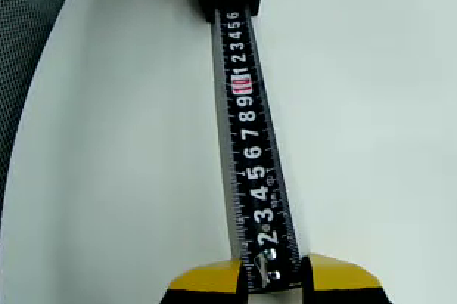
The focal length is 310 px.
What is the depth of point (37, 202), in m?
0.140
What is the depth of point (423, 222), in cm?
13.1
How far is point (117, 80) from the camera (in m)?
0.185
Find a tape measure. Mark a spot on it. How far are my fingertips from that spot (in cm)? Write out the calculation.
Where the fingertips would meet: at (274, 256), depth ≈ 12.5 cm
Tape measure: at (248, 140), depth ≈ 14.7 cm
Forward = object depth - fingertip depth = 14.7 - 12.5 = 2.2 cm
Right of the fingertips ≈ -1.2 cm
Down from the fingertips ≈ -4.9 cm
Straight-line distance = sqrt(forward^2 + right^2 + down^2) = sqrt(2.2^2 + (-1.2)^2 + (-4.9)^2) = 5.5 cm
